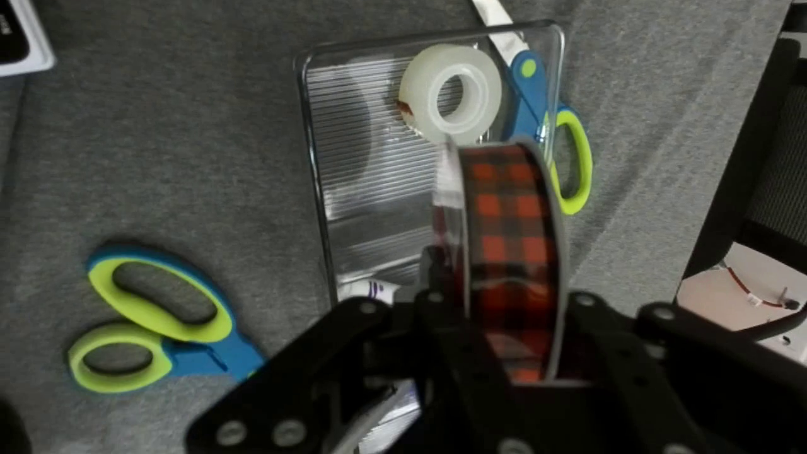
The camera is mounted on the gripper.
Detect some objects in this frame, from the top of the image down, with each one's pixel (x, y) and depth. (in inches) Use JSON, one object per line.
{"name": "blue and green scissors", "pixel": [526, 77], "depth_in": 11.0}
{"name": "clear tape roll", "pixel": [422, 81], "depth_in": 9.5}
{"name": "clear plastic tray", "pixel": [372, 174], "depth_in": 10.7}
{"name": "black mesh chair", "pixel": [759, 203], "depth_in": 40.2}
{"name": "blue and green scissors", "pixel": [177, 348], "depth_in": 10.1}

